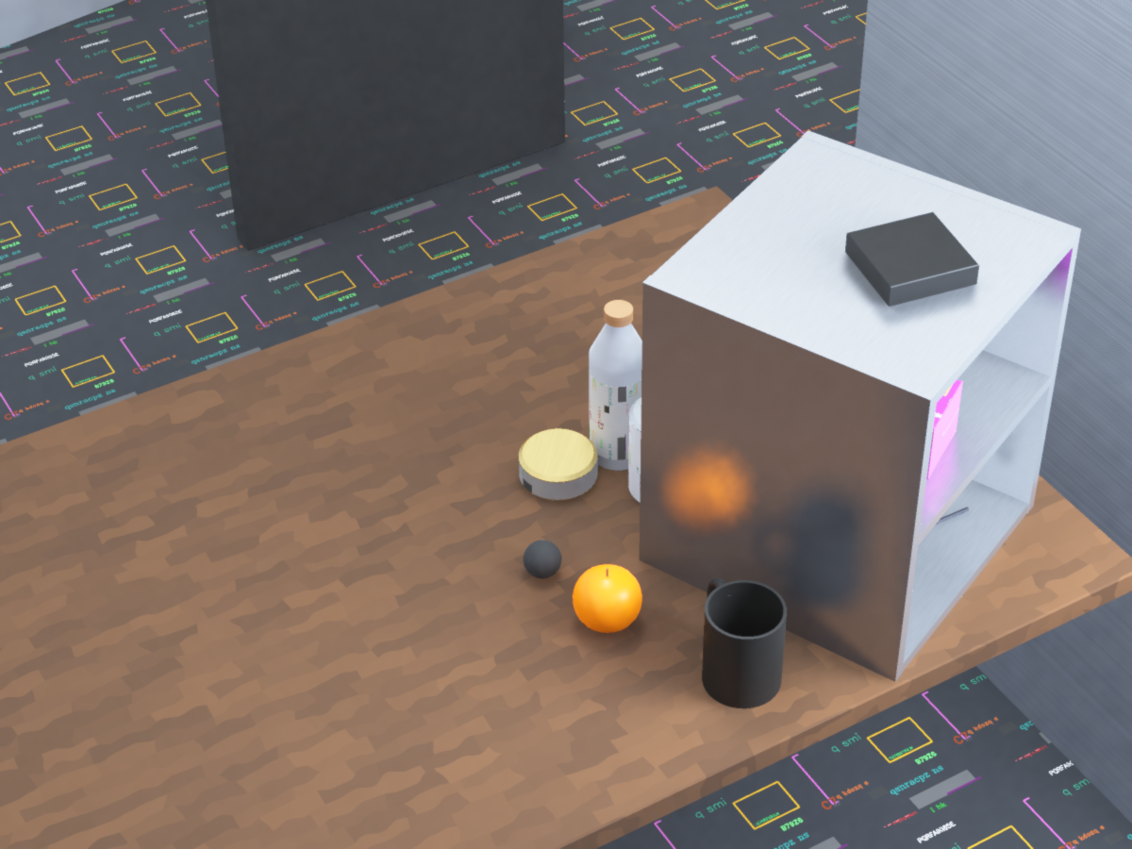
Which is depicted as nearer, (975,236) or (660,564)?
(975,236)

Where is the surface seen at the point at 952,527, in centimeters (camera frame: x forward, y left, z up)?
(235.3, -40.5, -10.8)

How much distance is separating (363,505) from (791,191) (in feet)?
1.89

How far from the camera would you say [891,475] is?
2.05m

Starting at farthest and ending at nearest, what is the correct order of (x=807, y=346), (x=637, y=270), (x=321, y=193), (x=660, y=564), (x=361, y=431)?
(x=321, y=193) > (x=637, y=270) > (x=361, y=431) > (x=660, y=564) > (x=807, y=346)

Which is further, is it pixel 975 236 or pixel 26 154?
pixel 26 154

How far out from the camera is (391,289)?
3816mm

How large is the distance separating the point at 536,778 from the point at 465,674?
15.1 cm

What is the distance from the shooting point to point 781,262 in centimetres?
212.1

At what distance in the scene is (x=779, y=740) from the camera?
2154 mm

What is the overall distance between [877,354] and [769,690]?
0.37m

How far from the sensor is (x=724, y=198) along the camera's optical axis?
9.268 feet

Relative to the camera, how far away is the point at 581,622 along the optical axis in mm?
2275

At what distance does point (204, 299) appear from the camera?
3.80 meters

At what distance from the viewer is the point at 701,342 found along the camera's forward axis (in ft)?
6.89

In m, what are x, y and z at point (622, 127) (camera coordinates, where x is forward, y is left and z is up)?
(4.177, -0.104, 0.552)

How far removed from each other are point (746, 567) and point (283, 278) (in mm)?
1774
